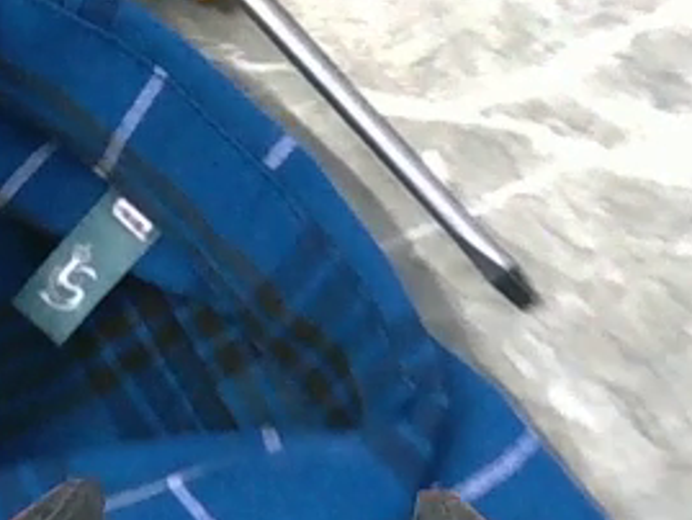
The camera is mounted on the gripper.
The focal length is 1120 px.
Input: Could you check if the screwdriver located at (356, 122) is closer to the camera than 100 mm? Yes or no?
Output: No.
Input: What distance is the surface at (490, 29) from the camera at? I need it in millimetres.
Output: 249
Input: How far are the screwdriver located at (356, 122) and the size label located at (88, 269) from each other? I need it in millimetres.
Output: 69
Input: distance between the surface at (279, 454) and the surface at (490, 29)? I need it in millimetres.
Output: 102
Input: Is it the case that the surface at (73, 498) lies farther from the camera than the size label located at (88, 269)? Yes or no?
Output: No.
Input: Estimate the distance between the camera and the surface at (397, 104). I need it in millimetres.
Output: 254
